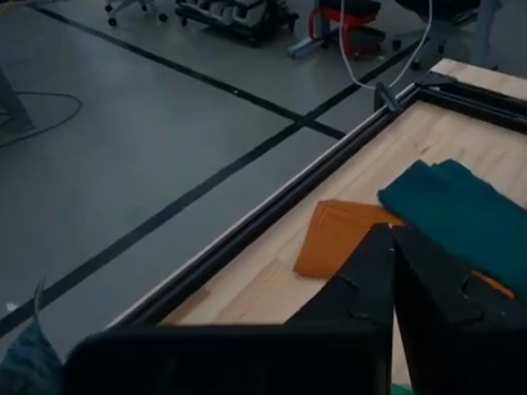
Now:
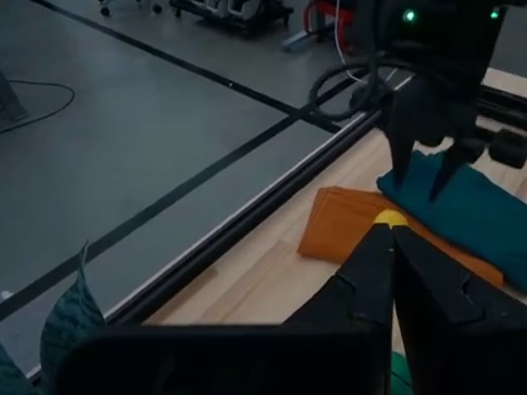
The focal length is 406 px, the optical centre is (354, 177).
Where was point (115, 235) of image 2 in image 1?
[120, 245]
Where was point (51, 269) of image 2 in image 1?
[56, 280]
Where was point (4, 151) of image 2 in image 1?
[11, 162]
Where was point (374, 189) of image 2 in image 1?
[375, 202]
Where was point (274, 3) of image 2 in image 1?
[279, 9]
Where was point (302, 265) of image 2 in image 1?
[298, 284]
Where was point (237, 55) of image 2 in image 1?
[243, 62]
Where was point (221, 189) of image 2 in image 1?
[226, 197]
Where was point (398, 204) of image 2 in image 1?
[401, 217]
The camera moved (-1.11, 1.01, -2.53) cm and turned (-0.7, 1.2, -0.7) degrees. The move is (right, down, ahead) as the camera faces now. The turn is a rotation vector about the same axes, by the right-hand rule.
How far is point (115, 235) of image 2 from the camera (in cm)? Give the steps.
In image 1: (120, 245)
Lens distortion: small
With the camera's turn undone = (120, 245) rotated by (0.7, -1.2, 0.7) degrees = (108, 238)
Parallax in x = 108 - 115 = -7 px, too small to triangulate
Estimated depth ≈ 161.2 cm
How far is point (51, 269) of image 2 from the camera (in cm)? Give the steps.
In image 1: (56, 280)
Lens distortion: small
With the camera's turn undone = (56, 280) rotated by (0.7, -1.2, 0.7) degrees = (42, 273)
Parallax in x = 42 - 51 = -9 px, too small to triangulate
Estimated depth ≈ 148.4 cm
